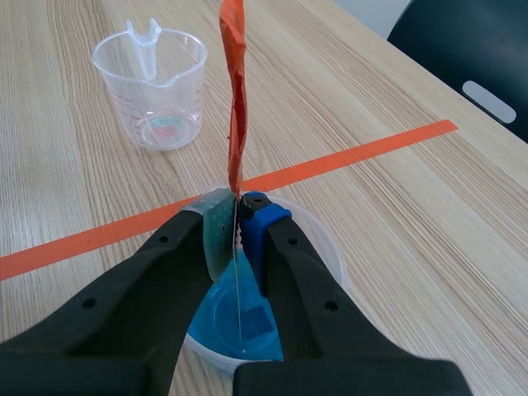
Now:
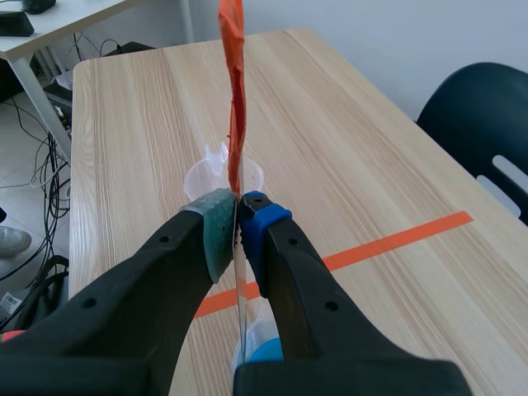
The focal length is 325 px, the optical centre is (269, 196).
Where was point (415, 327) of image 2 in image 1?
[408, 238]
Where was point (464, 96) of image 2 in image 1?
[434, 15]
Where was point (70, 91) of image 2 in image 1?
out of view
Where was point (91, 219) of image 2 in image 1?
out of view
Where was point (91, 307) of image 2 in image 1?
on the gripper
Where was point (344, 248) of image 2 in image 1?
[314, 156]
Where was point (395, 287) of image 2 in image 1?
[379, 196]
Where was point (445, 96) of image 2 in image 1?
[414, 18]
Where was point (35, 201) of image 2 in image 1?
out of view
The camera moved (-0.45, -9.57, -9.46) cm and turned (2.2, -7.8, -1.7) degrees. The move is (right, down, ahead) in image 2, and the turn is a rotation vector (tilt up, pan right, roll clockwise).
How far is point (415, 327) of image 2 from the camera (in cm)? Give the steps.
Match in image 1: (408, 238)
Lens distortion: small
Without the rotation = (408, 238) rotated by (-2.2, 7.8, 1.7) degrees = (463, 259)
Disparity in y = 259 - 327 = -68 px
Pixels from centre = 259 - 196 = 63 px
Depth = (focal length * move down - pixels from centre * move ahead) / disparity = (325 * (-9.57) - 63 * (-9.46)) / (-68) = (-3110.25 - (-595.98)) / (-68) = -2514.27 / (-68) = 37.0 cm
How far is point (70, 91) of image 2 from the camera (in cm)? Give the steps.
Match in image 1: out of view, so can't triangulate
Estimated depth ~ 101.4 cm
